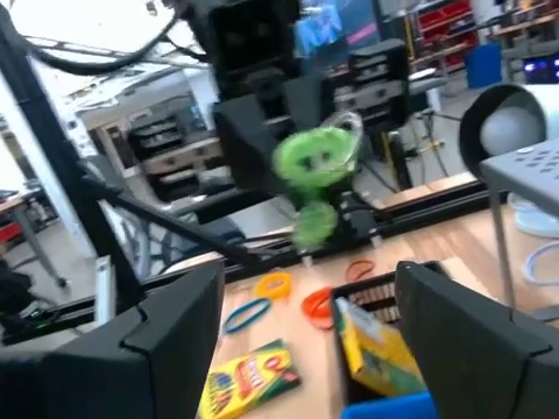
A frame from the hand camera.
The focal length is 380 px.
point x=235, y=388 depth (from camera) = 366 mm.
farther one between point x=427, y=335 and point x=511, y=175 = Point x=511, y=175.
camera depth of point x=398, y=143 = 1437 mm.
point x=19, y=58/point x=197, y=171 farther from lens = Point x=19, y=58.
